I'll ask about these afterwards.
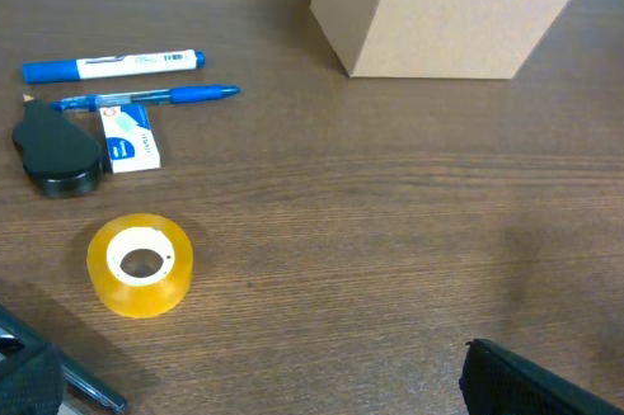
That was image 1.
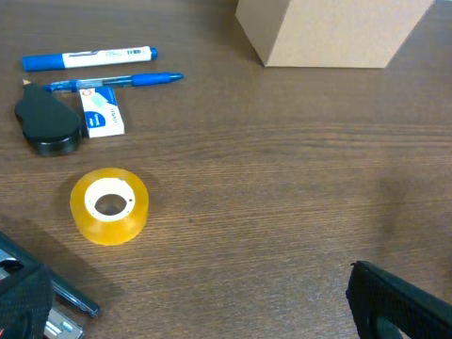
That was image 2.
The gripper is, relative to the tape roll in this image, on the right.
